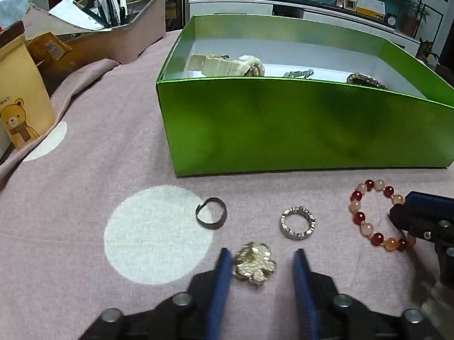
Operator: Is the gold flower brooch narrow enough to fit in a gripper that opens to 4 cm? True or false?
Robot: true
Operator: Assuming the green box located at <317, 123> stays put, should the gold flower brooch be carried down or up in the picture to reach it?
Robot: up
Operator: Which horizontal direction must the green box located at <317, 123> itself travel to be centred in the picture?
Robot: left
